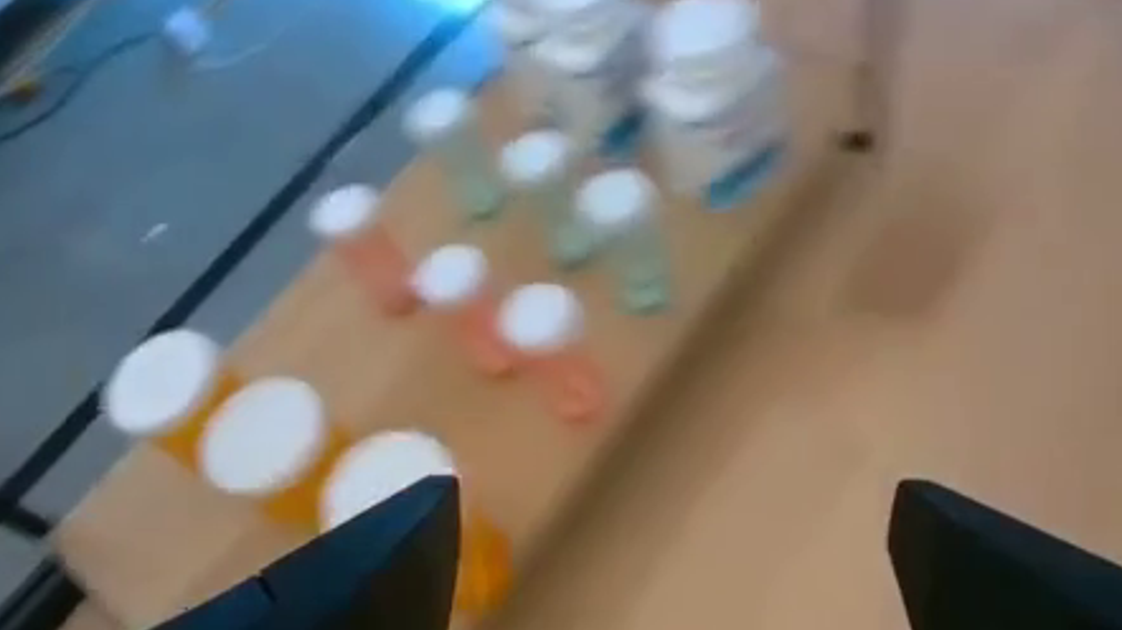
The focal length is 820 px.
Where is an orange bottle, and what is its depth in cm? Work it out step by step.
Pixel: (265, 438)
Opposite edges: (248, 496), (304, 384)
Size in pixels = √((304 - 248)² + (496 - 384)²) = 125 px
Real size ≈ 4.2 cm
Distance from the camera = focal length × real size / size in pixels = 820 × 4.2 / 125 = 27.6 cm
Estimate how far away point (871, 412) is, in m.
0.36
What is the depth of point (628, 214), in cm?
31.4
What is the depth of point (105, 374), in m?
1.74
